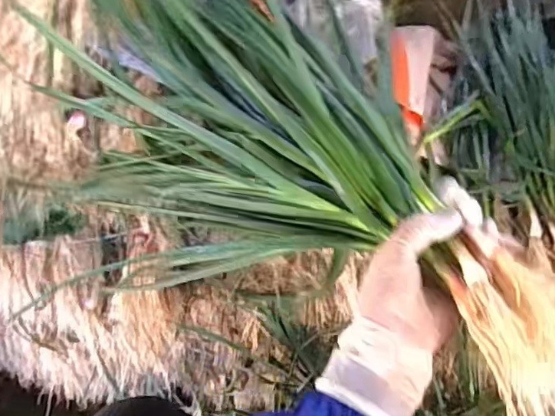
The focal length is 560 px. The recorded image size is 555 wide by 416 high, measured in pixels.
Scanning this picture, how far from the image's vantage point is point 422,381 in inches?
13.95

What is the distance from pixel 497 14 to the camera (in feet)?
2.675

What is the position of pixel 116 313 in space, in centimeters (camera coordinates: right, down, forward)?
(-18.0, 12.3, 64.5)

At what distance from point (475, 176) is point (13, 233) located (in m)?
0.513

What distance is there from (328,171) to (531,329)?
18.0 centimetres

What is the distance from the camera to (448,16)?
803 mm

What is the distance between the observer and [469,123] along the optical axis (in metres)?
0.675

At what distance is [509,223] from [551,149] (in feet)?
0.365

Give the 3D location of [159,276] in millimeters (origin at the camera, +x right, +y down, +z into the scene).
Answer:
(-121, 76, 598)

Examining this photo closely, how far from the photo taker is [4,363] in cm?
92.9

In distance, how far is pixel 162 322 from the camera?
2.048 ft

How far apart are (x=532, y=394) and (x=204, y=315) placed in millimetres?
437

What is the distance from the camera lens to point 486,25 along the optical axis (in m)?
0.815

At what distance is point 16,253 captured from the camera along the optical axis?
25.17 inches

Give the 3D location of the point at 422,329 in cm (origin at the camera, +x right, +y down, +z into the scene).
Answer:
(9.8, 8.2, 36.0)

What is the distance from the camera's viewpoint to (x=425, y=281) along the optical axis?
15.03 inches
